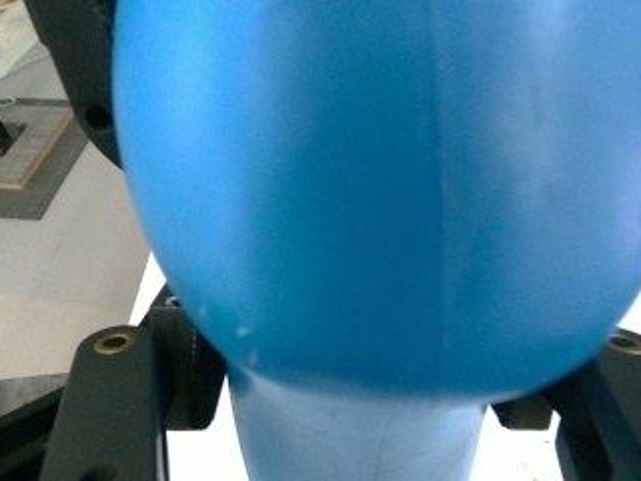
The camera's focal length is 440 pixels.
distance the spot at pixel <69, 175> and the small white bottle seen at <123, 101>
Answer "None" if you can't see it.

None

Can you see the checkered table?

nope

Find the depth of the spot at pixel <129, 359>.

6.8cm

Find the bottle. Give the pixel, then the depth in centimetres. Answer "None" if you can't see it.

<397, 189>, 4.5cm

